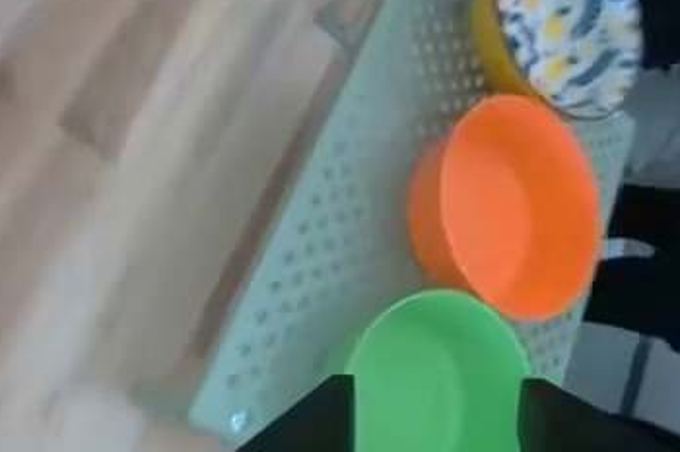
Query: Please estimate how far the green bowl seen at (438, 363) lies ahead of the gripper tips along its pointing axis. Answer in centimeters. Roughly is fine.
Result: Roughly 21 centimeters
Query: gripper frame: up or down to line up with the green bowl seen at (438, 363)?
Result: Down
